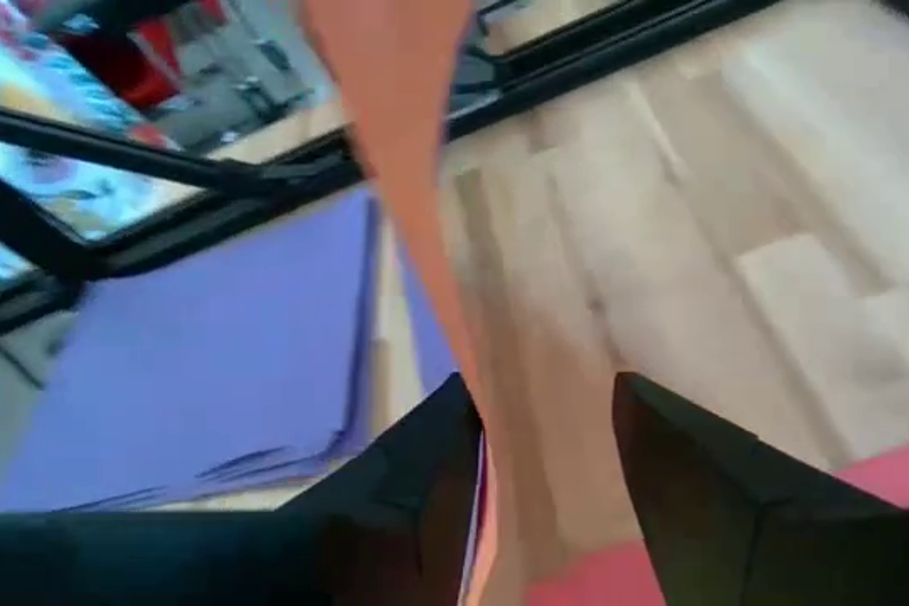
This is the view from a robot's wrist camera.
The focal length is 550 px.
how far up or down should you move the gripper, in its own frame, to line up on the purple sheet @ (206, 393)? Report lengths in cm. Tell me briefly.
It's 15 cm down in the gripper's frame.
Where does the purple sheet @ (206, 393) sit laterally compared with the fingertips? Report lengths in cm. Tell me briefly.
23 cm to the left, more or less.
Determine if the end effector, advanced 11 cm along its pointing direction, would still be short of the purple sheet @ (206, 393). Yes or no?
Yes.
